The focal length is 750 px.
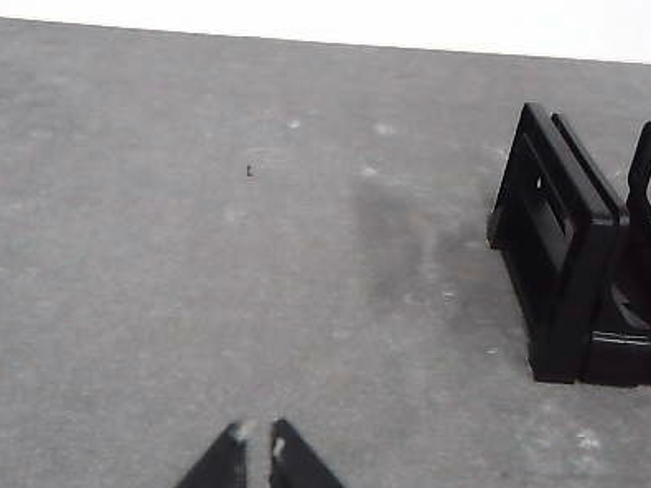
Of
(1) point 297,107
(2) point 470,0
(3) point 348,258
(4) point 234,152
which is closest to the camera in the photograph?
(3) point 348,258

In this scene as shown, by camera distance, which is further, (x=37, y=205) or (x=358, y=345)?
(x=37, y=205)

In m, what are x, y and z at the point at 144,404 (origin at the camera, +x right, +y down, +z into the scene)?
(-0.070, 0.062, 0.283)

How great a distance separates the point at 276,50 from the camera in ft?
2.249

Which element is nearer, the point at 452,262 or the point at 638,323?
the point at 638,323

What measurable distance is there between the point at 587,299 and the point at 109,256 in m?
0.221

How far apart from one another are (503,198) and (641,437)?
0.484 feet

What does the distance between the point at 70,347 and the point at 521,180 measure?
9.02 inches

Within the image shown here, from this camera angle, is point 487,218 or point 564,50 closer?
point 487,218

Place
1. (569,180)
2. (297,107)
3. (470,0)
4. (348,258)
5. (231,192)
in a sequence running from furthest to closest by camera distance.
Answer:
(470,0)
(297,107)
(231,192)
(348,258)
(569,180)

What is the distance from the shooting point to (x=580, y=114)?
0.609 metres

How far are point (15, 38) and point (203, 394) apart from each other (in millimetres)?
489

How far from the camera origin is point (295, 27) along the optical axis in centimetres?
71.5

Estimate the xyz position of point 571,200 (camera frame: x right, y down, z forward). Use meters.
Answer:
(0.098, -0.017, 0.311)

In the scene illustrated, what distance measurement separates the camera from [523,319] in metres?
0.362

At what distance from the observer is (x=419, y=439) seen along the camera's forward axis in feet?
0.938

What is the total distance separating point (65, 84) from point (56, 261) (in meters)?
0.252

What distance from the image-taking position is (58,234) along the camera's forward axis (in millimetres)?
381

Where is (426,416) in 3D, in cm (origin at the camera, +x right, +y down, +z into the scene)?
(3.9, 6.8, 29.7)

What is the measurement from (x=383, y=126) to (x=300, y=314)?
24.3cm

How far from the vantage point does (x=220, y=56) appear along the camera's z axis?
2.158 feet

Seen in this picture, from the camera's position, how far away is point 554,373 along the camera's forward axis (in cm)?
32.2

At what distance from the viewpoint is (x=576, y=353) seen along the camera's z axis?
318 mm
